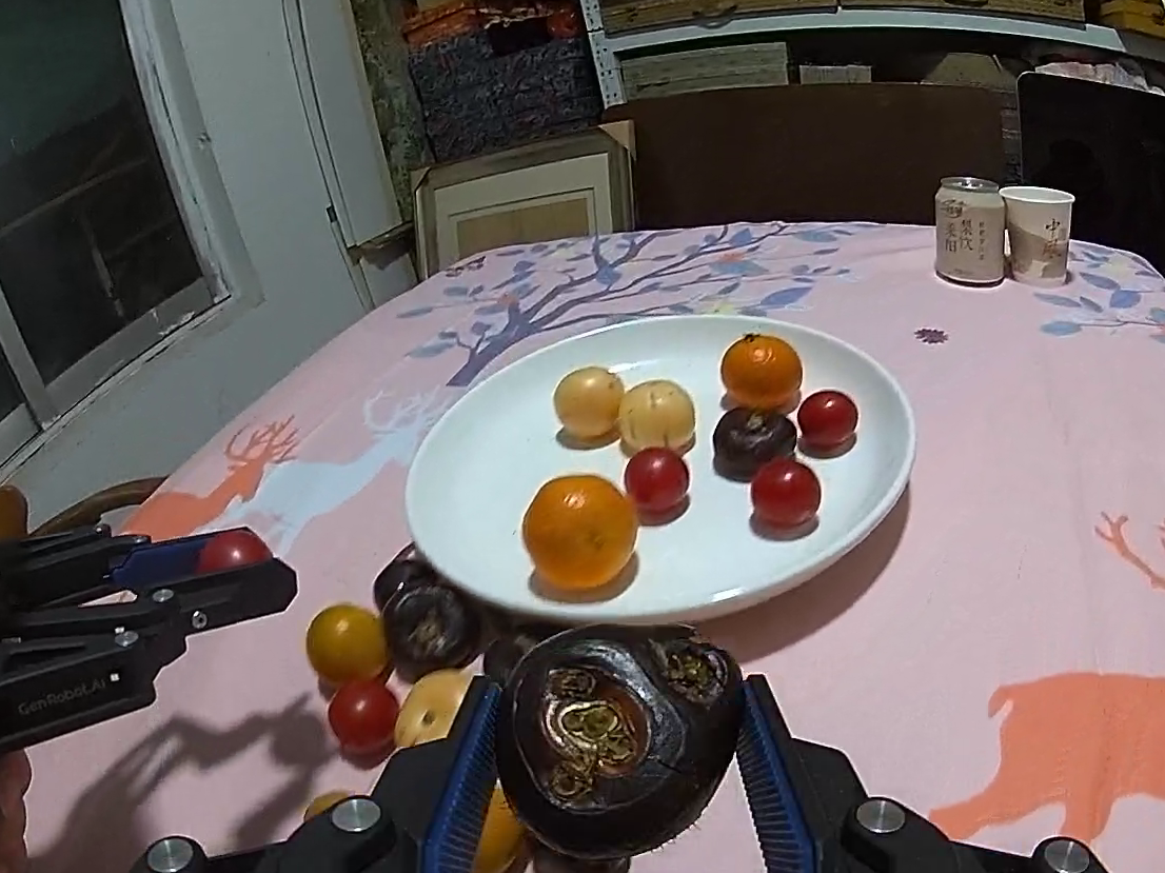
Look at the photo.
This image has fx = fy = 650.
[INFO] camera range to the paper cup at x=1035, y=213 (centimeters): 42
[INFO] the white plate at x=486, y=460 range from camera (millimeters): 367
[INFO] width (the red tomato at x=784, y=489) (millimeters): 30
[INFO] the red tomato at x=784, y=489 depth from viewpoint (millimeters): 269
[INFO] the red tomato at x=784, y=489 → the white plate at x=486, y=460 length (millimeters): 178
